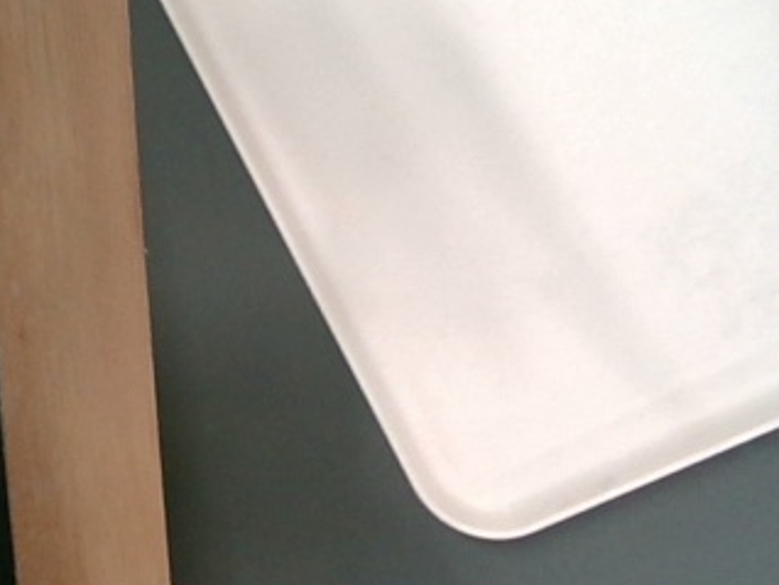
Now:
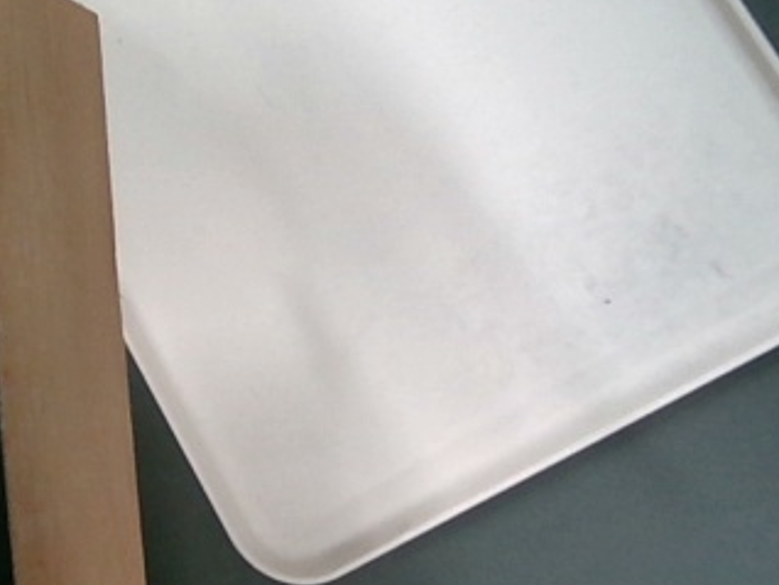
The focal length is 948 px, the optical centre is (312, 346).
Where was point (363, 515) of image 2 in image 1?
[561, 467]
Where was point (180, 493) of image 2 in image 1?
[354, 436]
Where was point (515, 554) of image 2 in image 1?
[727, 516]
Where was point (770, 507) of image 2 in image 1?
out of view
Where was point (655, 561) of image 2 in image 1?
out of view
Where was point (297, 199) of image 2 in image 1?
[501, 126]
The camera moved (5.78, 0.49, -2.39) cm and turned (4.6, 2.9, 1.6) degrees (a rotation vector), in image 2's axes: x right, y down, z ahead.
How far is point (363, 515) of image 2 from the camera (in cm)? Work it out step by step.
In image 1: (561, 467)
Lens distortion: small
With the camera's turn undone = (561, 467) rotated by (-4.6, -2.9, -1.6) degrees = (518, 537)
Shift in x = 518 - 363 = 155 px
Pixels from centre = 518 - 312 = 206 px
Depth = (focal length * move right - pixels from centre * move ahead) / shift = (948 * 5.78 - 206 * (-2.39)) / 155 = (5479.44 - (-492.34)) / 155 = 5971.78 / 155 = 38.5 cm
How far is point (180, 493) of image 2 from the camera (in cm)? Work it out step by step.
In image 1: (354, 436)
Lens distortion: small
With the camera's turn undone = (354, 436) rotated by (-4.6, -2.9, -1.6) degrees = (310, 513)
Shift in x = 310 - 180 = 130 px
Pixels from centre = 310 - 312 = -2 px
Depth = (focal length * move right - pixels from centre * move ahead) / shift = (948 * 5.78 - (-2) * (-2.39)) / 130 = (5479.44 - 4.78) / 130 = 5474.66 / 130 = 42.1 cm
